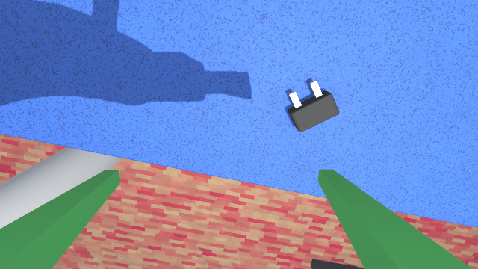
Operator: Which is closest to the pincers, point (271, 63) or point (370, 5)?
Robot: Comparing point (271, 63) with point (370, 5), the fingertips are nearer to point (271, 63).
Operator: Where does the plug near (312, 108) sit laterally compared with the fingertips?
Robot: The sideways correction needed to align the end effector with the plug near (312, 108) is 8.0 cm right.
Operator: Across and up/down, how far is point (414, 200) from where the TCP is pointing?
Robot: To point right at point (414, 200), I need to shift 21.9 cm right and 11.0 cm down.
